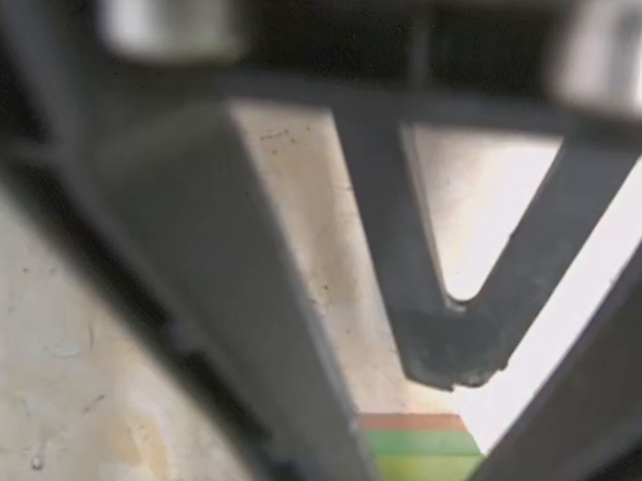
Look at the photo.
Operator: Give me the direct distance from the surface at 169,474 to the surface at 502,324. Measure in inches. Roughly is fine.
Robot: about 3in
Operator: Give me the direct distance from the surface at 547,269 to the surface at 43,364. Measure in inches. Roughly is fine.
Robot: about 5in
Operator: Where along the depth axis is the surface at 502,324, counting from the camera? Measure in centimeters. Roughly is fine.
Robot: about 10cm
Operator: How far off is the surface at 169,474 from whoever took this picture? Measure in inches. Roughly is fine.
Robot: about 6in
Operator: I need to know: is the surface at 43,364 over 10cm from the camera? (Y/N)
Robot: Y
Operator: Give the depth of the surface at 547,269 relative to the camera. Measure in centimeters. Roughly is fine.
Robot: about 10cm
